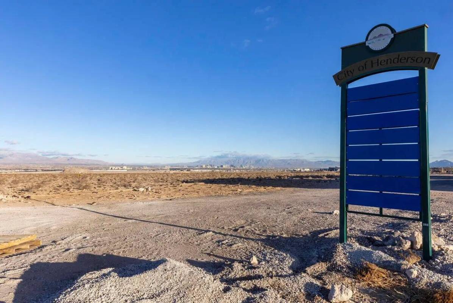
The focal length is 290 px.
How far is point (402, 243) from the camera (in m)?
5.680
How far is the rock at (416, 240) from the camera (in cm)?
570.3
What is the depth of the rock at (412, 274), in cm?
434.0
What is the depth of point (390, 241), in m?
6.004
